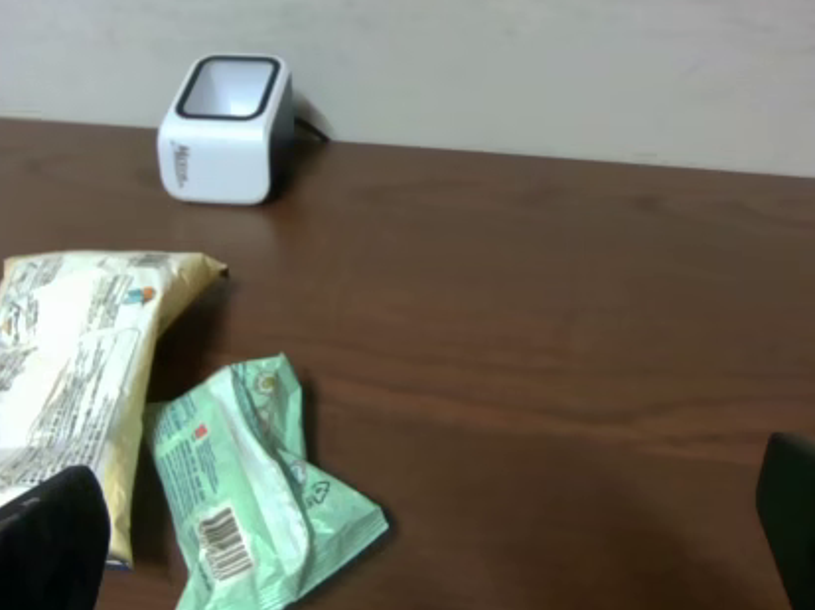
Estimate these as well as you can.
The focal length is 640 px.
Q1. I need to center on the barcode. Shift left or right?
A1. left

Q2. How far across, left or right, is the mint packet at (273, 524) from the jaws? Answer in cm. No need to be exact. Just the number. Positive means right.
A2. -5

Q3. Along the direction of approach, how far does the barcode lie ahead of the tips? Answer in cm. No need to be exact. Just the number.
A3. 9

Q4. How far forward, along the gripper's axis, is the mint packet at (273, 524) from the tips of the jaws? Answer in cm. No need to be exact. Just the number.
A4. 10

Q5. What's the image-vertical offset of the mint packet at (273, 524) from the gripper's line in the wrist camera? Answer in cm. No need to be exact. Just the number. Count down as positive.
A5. +11

